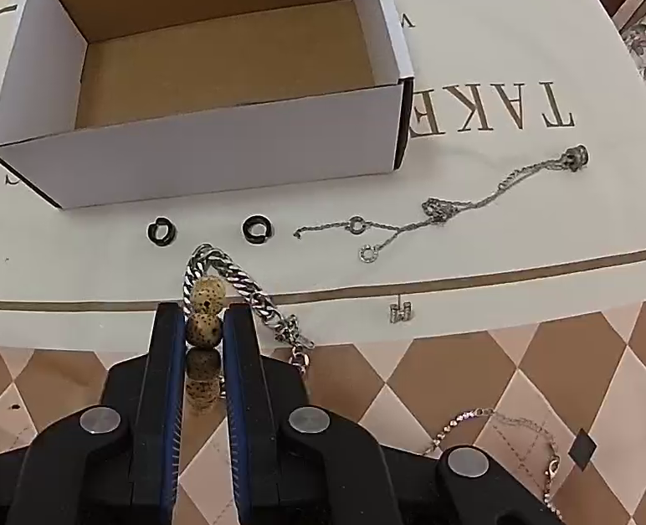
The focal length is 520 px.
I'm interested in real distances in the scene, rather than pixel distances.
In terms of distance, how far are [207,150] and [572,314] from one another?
0.604ft

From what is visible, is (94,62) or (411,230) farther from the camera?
(94,62)

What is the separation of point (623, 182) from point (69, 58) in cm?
31.9

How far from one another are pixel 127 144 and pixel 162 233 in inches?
2.31

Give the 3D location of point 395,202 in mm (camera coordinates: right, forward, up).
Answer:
(35, 243, 28)

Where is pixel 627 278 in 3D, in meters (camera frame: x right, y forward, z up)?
(0.154, 0.227, -0.014)

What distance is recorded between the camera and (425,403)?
0.716 feet

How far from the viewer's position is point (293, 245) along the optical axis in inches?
9.44

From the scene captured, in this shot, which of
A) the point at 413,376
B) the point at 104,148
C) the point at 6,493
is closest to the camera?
the point at 6,493

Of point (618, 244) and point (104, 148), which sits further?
point (618, 244)

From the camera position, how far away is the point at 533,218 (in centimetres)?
23.8

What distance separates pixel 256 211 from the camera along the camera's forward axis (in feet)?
0.805

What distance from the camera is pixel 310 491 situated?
72 mm

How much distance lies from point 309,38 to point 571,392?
0.230 meters

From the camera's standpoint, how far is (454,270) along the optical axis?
0.234 metres

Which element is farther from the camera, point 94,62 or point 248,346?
point 94,62

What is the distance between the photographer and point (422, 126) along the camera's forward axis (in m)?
0.254

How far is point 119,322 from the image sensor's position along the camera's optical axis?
23.3 cm

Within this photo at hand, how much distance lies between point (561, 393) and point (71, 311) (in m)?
0.238

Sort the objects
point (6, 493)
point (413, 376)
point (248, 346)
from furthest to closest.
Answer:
1. point (413, 376)
2. point (248, 346)
3. point (6, 493)

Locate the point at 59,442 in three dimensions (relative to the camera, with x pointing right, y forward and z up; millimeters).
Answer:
(-37, 66, -28)

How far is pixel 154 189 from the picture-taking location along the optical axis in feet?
0.786

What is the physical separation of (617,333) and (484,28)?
0.592ft
